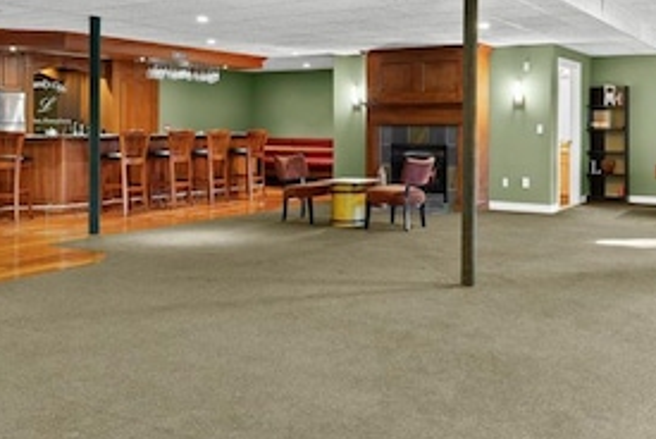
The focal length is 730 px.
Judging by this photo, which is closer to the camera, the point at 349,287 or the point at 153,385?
the point at 153,385

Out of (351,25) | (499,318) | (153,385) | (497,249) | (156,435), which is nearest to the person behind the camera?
(156,435)

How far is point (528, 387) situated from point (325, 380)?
964 mm

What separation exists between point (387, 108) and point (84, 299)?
641cm

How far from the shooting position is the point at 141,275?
20.3 feet

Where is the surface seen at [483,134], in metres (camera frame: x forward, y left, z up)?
(10.49, -2.31, 1.26)

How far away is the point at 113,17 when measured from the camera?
27.9 ft

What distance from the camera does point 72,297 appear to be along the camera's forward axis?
18.1ft

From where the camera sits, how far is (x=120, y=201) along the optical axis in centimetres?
1117

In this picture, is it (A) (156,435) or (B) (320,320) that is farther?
(B) (320,320)

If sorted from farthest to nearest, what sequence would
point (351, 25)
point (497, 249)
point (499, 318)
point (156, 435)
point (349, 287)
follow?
point (351, 25)
point (497, 249)
point (349, 287)
point (499, 318)
point (156, 435)

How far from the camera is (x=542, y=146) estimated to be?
1014 cm

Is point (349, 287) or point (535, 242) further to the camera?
point (535, 242)

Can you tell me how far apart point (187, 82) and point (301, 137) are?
2.68 m

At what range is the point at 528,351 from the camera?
3.97 meters

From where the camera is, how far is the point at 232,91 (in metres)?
15.6

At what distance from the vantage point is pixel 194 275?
6.16 meters

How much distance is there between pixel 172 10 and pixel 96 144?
1739 mm

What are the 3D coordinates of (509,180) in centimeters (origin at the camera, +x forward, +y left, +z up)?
(1052, -270, 59)

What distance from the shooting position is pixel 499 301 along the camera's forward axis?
5.06 m

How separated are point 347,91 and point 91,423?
9538mm

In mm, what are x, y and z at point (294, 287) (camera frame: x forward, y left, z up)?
(5651, 222, -486)

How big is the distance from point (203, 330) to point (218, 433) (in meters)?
1.52
